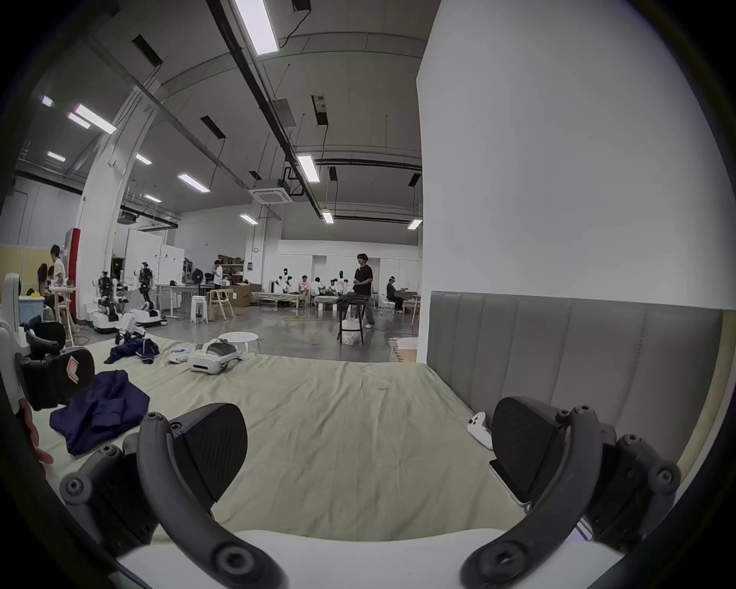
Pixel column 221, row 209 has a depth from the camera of 7.6 m.
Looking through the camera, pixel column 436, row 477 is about 0.3 m away.
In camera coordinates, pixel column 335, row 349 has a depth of 3.0 m.
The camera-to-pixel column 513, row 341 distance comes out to 0.4 m.
